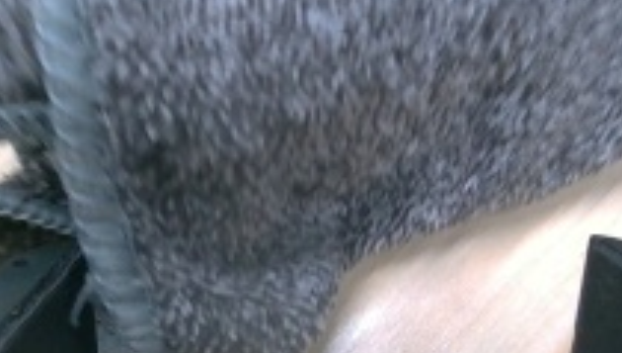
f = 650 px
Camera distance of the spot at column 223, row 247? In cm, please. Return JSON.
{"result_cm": 9.4}
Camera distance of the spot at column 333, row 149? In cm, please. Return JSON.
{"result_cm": 10.2}
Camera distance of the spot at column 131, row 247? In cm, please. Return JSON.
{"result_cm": 8.1}
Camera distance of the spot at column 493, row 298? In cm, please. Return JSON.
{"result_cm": 13.3}
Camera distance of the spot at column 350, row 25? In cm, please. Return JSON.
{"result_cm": 9.6}
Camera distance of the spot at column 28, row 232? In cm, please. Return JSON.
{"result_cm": 9.1}
